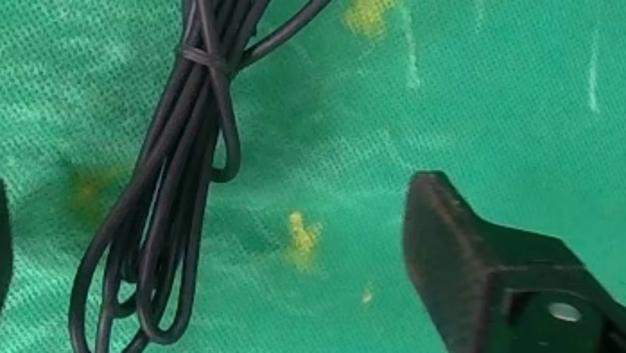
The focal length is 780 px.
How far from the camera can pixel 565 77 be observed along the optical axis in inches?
8.69

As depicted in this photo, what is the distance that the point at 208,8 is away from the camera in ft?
0.50

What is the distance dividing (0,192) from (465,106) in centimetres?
12.0

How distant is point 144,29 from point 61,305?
0.216 feet

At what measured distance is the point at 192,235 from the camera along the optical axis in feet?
0.56

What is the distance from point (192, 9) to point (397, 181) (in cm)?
7.7

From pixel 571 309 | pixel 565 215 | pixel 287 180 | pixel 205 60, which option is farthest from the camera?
pixel 565 215

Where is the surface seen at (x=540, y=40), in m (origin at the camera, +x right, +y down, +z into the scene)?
(0.056, -0.035, 0.214)

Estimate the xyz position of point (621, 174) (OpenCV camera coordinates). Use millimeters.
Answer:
(84, -1, 239)

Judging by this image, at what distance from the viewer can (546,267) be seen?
0.13m

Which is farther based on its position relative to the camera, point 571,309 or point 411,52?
point 411,52

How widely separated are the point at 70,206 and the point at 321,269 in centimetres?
6.7

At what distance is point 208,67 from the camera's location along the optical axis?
0.504 feet

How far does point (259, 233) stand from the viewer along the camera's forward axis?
0.19 m

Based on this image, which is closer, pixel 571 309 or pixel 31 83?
pixel 571 309

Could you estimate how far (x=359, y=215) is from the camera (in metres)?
0.20

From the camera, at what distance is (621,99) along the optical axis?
0.758 ft
